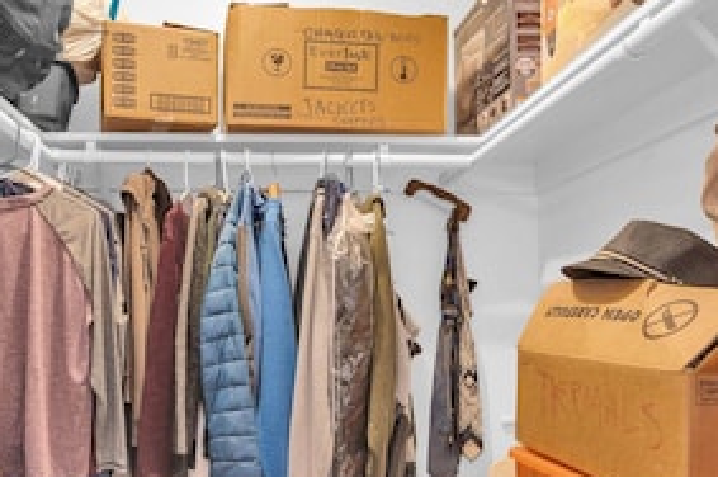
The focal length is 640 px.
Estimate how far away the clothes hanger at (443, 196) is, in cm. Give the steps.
Edge pixels: (407, 181), (470, 216)
Real size ≈ 25.7 cm
Size in the image = √((470 − 407)² + (216 − 181)²) = 72 px
Depth = focal length × real size ÷ size in the image = 640 × 25.7 ÷ 72 = 228.4 cm
